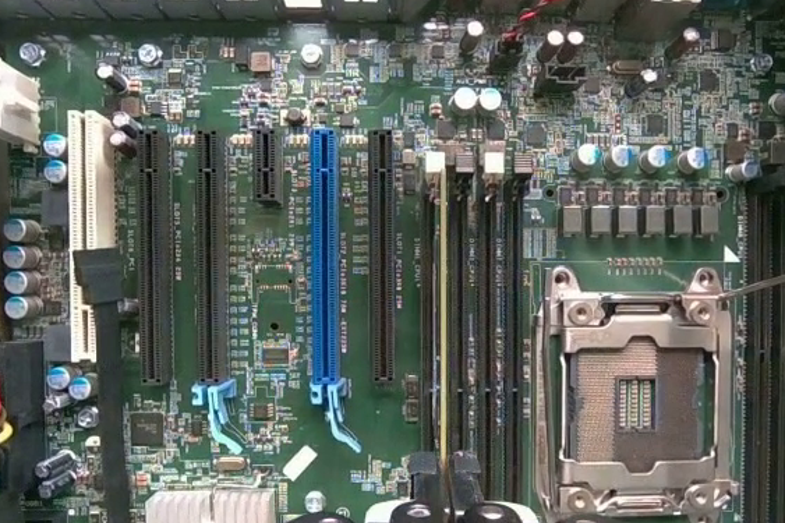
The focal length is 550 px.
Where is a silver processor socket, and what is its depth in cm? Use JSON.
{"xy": [635, 403], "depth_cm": 20.7}
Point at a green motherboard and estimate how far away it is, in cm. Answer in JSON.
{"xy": [276, 301], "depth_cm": 20.3}
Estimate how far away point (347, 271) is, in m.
0.204
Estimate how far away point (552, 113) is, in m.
0.206
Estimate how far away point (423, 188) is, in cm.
20.2
